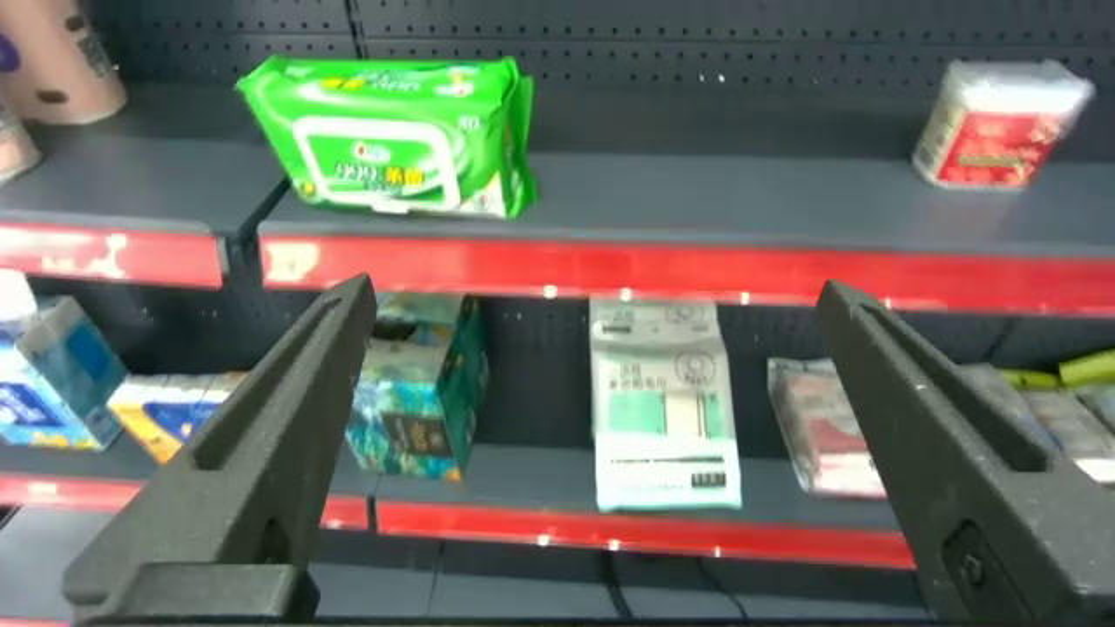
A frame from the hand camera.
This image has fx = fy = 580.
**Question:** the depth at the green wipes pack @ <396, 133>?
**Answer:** The camera sees the green wipes pack @ <396, 133> at a depth of 41.9 cm.

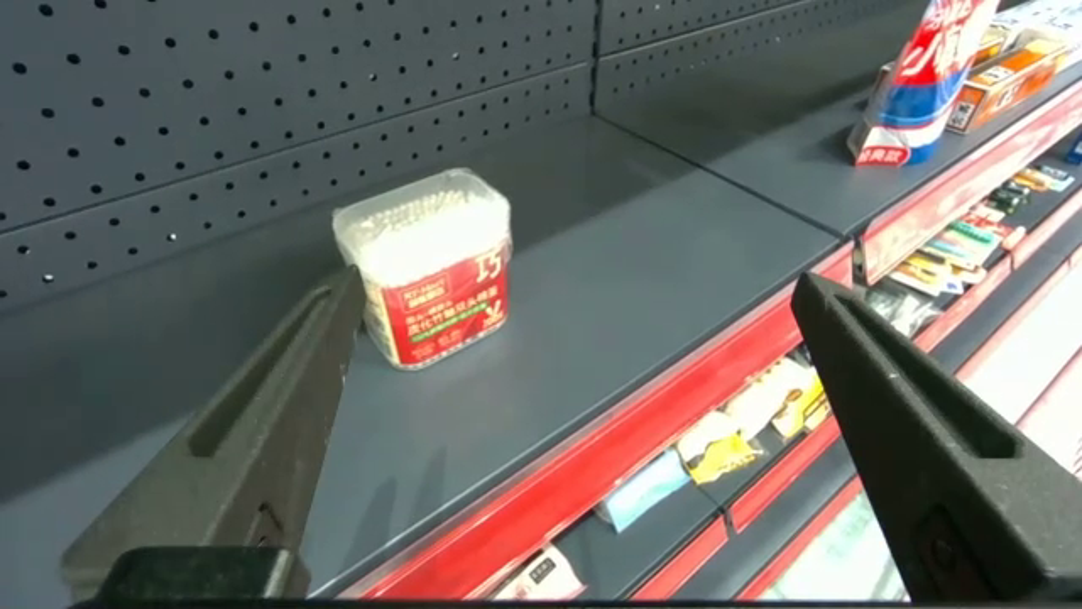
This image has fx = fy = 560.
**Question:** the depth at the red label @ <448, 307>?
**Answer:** The camera sees the red label @ <448, 307> at a depth of 32.2 cm.

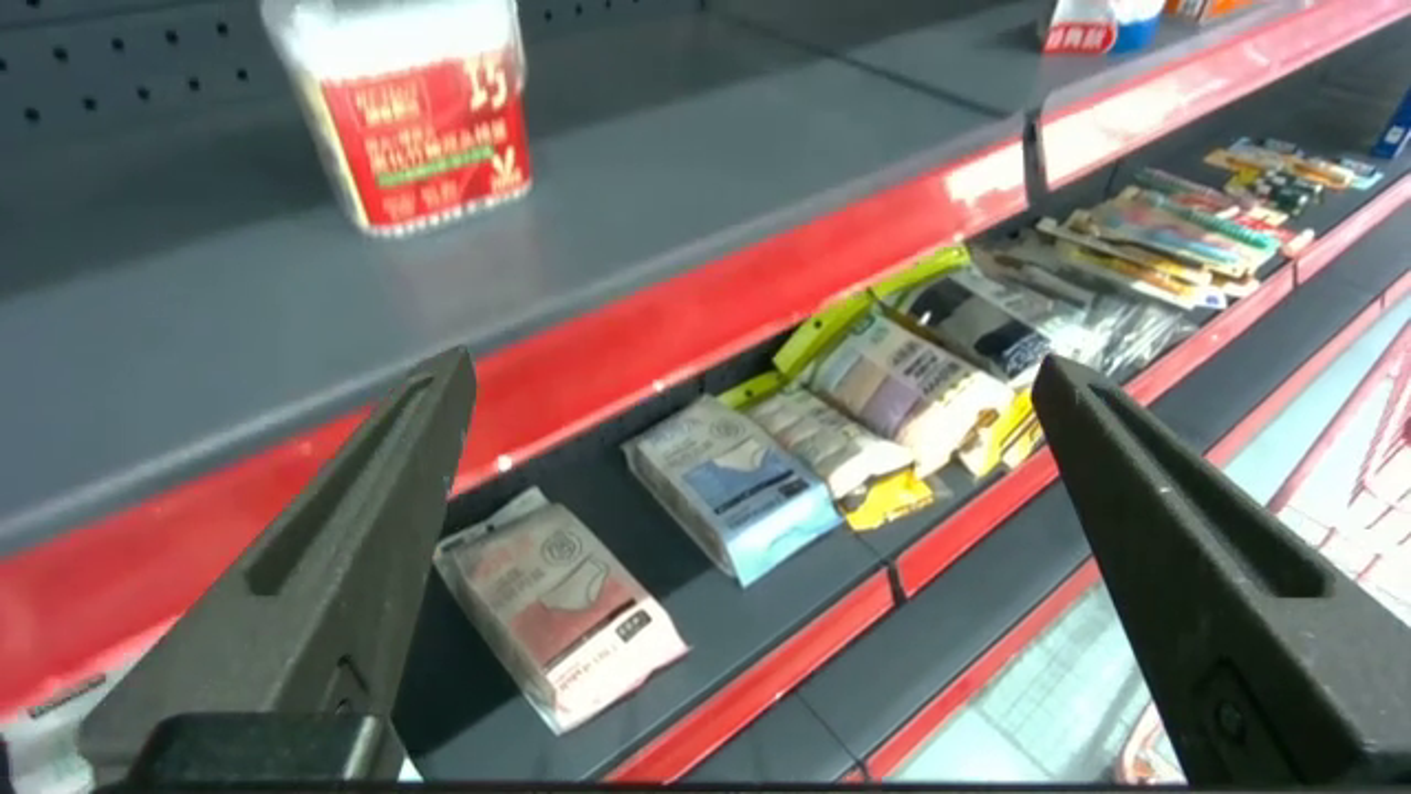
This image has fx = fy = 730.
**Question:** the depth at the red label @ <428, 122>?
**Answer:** The camera sees the red label @ <428, 122> at a depth of 30.0 cm.

